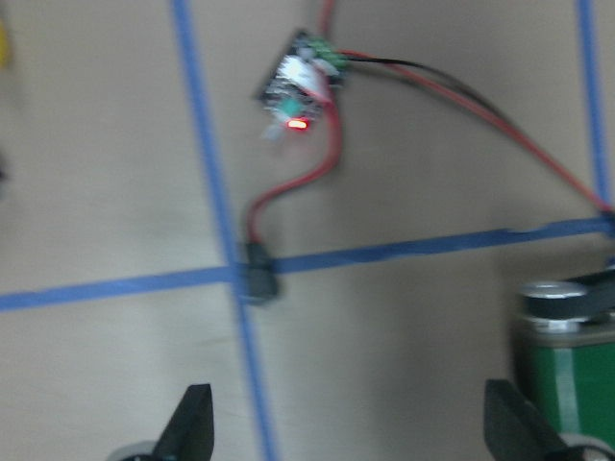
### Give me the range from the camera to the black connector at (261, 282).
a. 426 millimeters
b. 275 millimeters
b

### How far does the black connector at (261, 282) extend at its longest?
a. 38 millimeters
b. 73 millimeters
a

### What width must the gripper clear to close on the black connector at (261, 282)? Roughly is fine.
18 millimeters.

